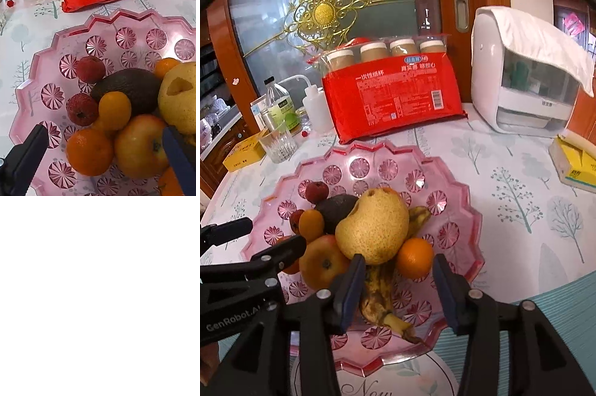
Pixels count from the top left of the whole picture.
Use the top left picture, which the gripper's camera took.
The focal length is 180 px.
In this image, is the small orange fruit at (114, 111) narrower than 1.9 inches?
Yes

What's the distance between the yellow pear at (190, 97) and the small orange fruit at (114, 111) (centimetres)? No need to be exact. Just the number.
7

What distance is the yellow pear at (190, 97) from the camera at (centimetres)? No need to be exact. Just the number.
14

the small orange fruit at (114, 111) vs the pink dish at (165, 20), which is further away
pink dish

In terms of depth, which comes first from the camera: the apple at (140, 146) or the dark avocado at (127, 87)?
apple

